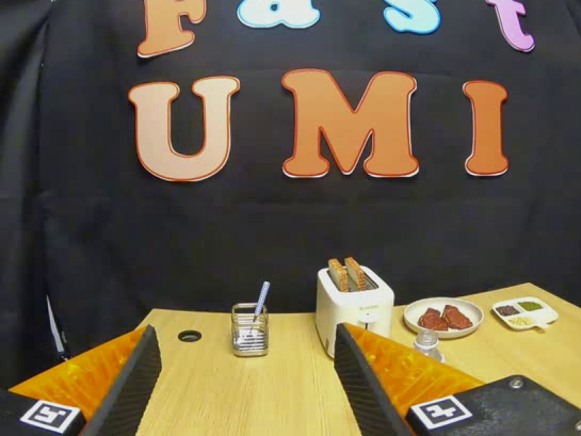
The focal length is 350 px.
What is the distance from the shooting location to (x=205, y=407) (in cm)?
48.5

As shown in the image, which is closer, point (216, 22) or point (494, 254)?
point (216, 22)

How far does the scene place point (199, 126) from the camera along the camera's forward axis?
856 mm

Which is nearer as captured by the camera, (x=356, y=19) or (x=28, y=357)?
(x=28, y=357)

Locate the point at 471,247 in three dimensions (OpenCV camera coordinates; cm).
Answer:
(54.5, 11.3, 95.0)

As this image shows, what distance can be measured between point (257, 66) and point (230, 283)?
0.670 m

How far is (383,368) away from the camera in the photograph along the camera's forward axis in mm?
115

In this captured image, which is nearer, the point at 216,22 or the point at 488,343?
the point at 488,343

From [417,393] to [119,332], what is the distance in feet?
3.404

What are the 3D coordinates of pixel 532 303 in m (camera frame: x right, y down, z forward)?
(0.670, 0.284, 0.764)

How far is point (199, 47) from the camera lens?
83.1 centimetres

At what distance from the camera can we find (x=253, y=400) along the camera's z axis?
51.6 centimetres

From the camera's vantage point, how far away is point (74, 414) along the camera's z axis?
6.7 centimetres

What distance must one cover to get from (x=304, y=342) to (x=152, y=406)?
0.351 metres

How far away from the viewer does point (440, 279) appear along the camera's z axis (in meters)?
0.953

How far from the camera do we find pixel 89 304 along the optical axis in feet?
2.835

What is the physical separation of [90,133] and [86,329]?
2.183 feet

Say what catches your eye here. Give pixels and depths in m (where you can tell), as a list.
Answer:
- plate (442, 317): 0.770 m
- small clear glass cup (251, 329)
- white toaster (355, 307): 0.607 m
- small divided dish (525, 311): 0.725 m
